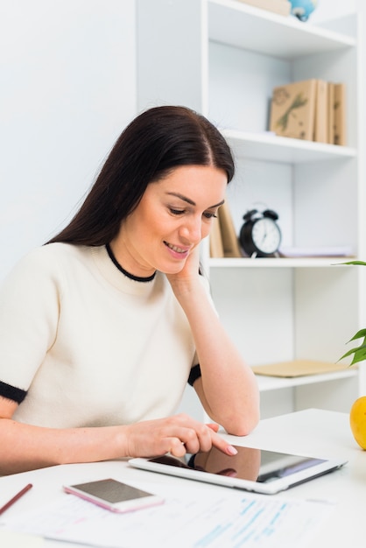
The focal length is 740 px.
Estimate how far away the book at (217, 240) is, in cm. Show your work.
Edge pixels: (214, 218), (217, 258)
True span ≈ 14.1 cm
Span in the image = √((217 − 214)² + (258 − 218)²) = 40 px
Depth = focal length × true span ÷ span in the image = 740 × 14.1 ÷ 40 = 260.9 cm
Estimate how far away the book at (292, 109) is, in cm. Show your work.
Edge pixels: (308, 79), (307, 140)
True span ≈ 24.5 cm
Span in the image = √((308 − 307)² + (140 − 79)²) = 61 px
Depth = focal length × true span ÷ span in the image = 740 × 24.5 ÷ 61 = 297.2 cm
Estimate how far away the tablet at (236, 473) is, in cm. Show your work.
Edge pixels: (129, 460), (344, 463)
True span ≈ 32.3 cm
Span in the image = √((344 − 129)² + (463 − 460)²) = 215 px
Depth = focal length × true span ÷ span in the image = 740 × 32.3 ÷ 215 = 111.2 cm
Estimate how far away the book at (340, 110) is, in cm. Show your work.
Edge pixels: (340, 83), (340, 145)
True span ≈ 25.3 cm
Span in the image = 145 − 83 = 62 px
Depth = focal length × true span ÷ span in the image = 740 × 25.3 ÷ 62 = 302.0 cm
